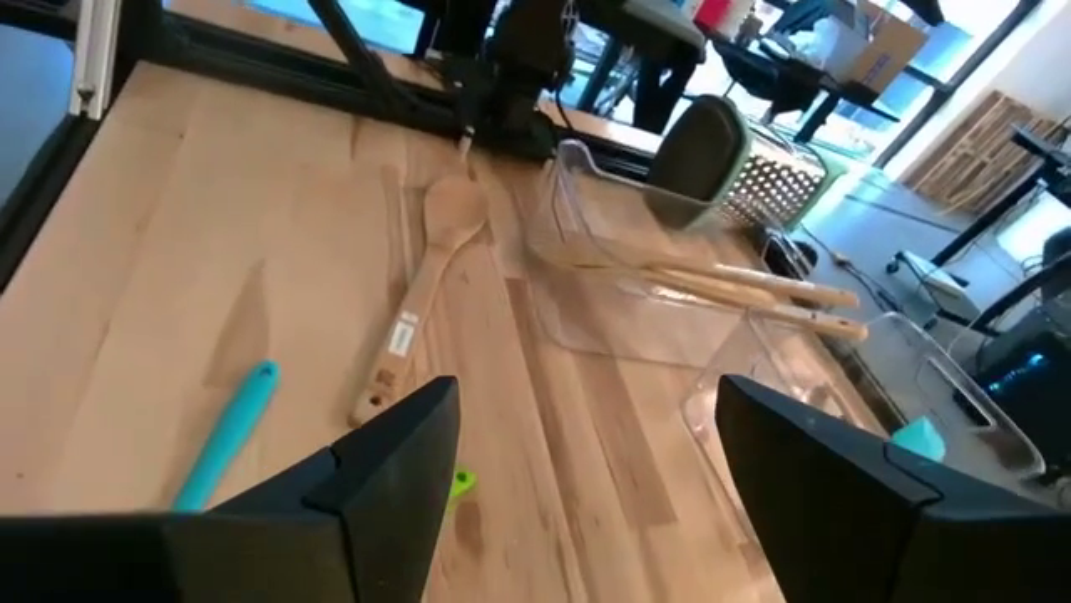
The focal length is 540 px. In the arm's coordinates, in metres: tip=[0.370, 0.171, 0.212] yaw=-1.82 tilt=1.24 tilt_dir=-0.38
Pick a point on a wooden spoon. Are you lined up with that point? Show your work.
Wooden spoon: at (420, 302)
Going straight down, the gripper lands: below the image
Gap right in the image ~ -0.036 m
Gap up in the image ~ 0.245 m
Image right, in the arm's axes = (cos(yaw), sin(yaw)) = (cos(-1.82), sin(-1.82)) = (-0.247, -0.969)
Image up, in the arm's axes = (-sin(yaw), cos(yaw)) = (0.969, -0.247)
Move = gap right * image right + gap up * image up = -0.036 * (-0.247, -0.969) + 0.245 * (0.969, -0.247) = (0.246, -0.026) m
Target = tip + move = (0.370, 0.171) + (0.246, -0.026) = (0.616, 0.145) m
Length of the move = sqrt(0.246**2 + (-0.026)**2) = 0.247 m
Lined up (within 0.02 m)? 0.247 >= 0.02, so no
